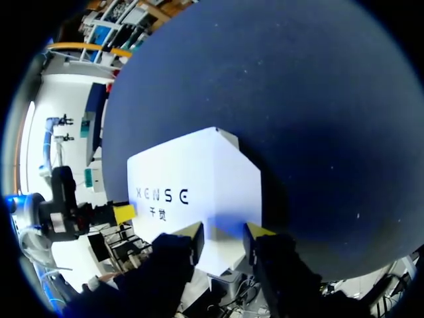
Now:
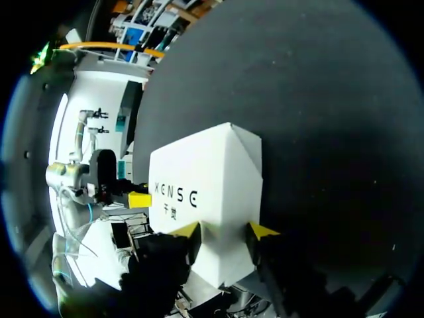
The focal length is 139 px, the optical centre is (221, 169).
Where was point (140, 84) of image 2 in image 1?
[104, 85]
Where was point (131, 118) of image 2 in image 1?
[96, 123]
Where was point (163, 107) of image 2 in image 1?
[133, 112]
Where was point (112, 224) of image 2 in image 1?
[89, 237]
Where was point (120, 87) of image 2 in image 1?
[85, 89]
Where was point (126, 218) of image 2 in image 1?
[100, 229]
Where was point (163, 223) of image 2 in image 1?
[152, 226]
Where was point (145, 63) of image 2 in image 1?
[109, 63]
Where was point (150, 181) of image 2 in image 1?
[130, 188]
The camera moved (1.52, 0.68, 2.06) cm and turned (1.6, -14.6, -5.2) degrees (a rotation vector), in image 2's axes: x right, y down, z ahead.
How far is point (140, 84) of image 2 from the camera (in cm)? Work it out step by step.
Same point in image 1: (104, 85)
Lens distortion: too large to triangulate
Depth by eye: about 103.3 cm
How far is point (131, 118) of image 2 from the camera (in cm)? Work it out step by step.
Same point in image 1: (96, 123)
Lens distortion: too large to triangulate
Depth by eye: about 104.7 cm
